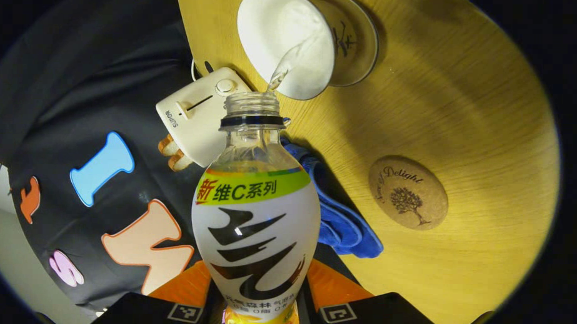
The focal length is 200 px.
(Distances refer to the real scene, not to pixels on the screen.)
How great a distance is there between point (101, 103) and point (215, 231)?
0.840 m

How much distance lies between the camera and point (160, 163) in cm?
58.0

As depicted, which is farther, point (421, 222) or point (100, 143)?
point (100, 143)

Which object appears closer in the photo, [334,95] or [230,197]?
[230,197]

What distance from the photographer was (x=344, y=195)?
0.333 metres

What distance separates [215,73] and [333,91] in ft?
0.857

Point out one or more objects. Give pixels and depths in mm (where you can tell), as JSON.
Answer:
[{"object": "water bottle", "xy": [255, 220]}, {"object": "teacup", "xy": [294, 41]}, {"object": "round cork coaster", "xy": [407, 193], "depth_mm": 198}]

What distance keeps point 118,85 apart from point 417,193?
0.948m

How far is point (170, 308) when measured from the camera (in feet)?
0.201

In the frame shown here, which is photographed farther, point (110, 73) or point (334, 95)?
point (110, 73)

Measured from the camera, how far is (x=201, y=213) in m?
0.086

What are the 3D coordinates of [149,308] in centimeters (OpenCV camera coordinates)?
(-6.8, 8.5, 5.6)

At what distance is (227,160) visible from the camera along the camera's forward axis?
96 millimetres

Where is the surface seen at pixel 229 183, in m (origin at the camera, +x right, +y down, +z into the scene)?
(-0.027, 0.011, 0.089)

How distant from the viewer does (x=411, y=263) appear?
25.8cm

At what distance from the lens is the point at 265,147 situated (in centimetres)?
10.3

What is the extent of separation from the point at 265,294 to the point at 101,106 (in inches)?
33.98

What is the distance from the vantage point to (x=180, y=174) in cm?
60.6
